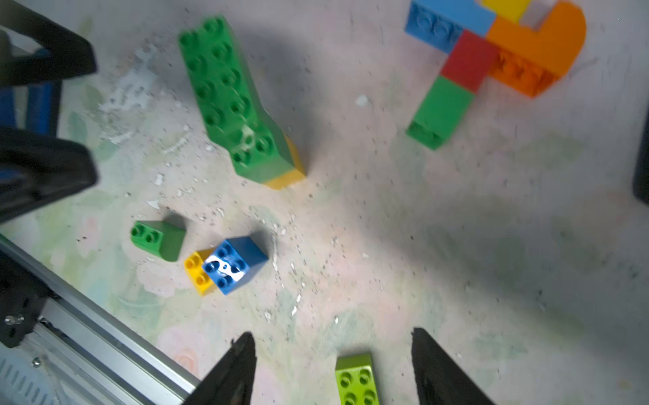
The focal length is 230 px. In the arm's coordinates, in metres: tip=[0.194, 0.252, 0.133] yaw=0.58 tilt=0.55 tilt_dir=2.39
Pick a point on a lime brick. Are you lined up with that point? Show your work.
Lime brick: at (356, 380)
Spot straight below the gripper: (348, 277)
Error right in the image: about 0.008 m
Error up in the image: about -0.073 m
Image right, in the arm's axes = (cos(yaw), sin(yaw)) = (cos(0.58), sin(0.58)) = (0.836, 0.548)
Image up, in the arm's axes = (-sin(yaw), cos(yaw)) = (-0.548, 0.836)
Move = error right * image right + error up * image up = 0.008 * (0.836, 0.548) + (-0.073) * (-0.548, 0.836) = (0.047, -0.057) m
New position = tip + move = (0.194, 0.252) + (0.047, -0.057) = (0.241, 0.195) m
Distance to move = sqrt(0.047^2 + (-0.057)^2) = 0.074 m
Lined up (within 0.02 m)? 0.074 >= 0.02, so no
